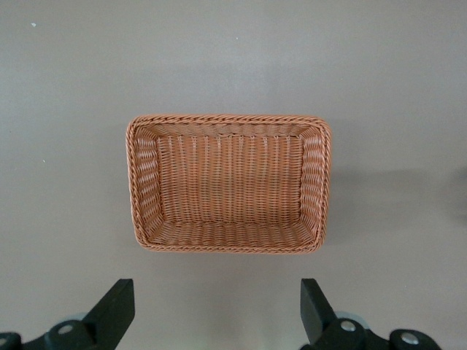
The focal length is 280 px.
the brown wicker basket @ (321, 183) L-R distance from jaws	6.2 inches to the right.
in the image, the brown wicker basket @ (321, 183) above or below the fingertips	Above.
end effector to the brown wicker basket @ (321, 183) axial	12.7 inches.
